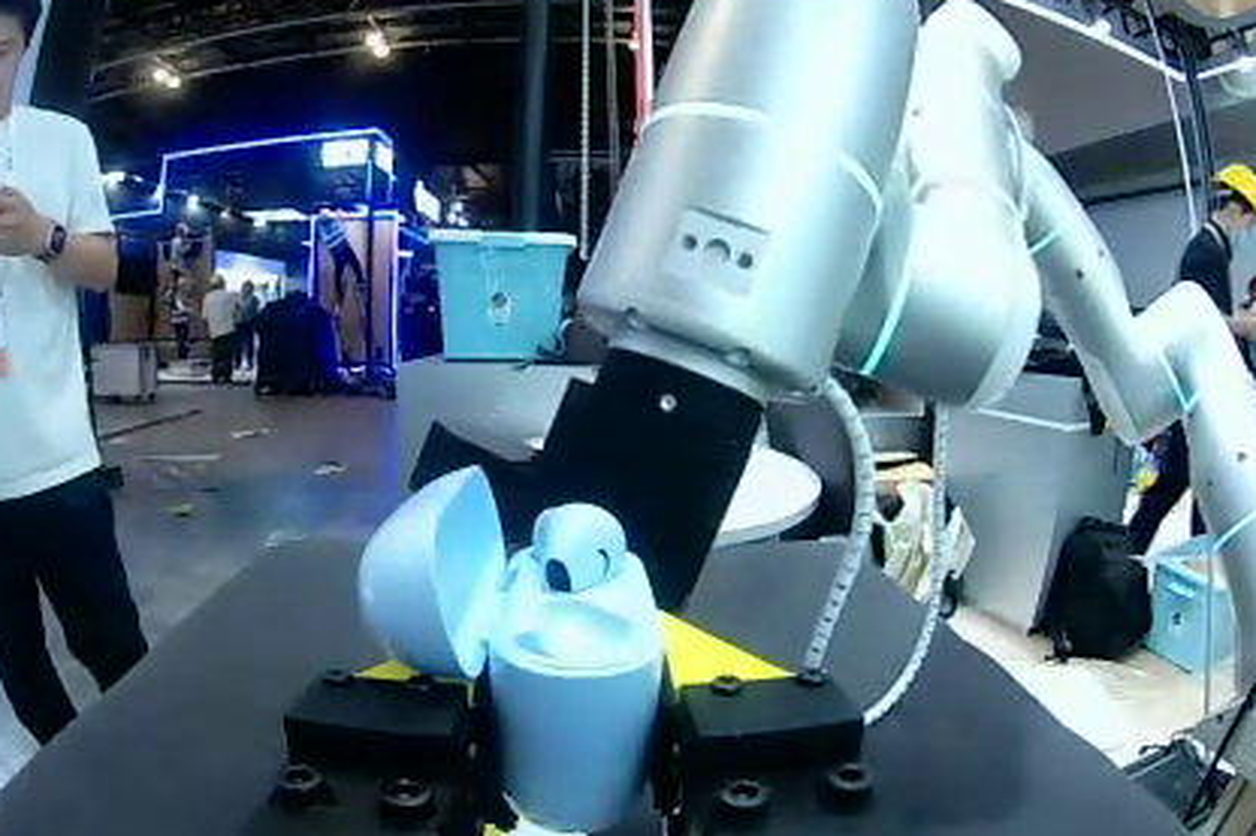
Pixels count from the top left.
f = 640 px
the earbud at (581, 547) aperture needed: 1.5 centimetres
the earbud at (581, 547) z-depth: 9.7 centimetres
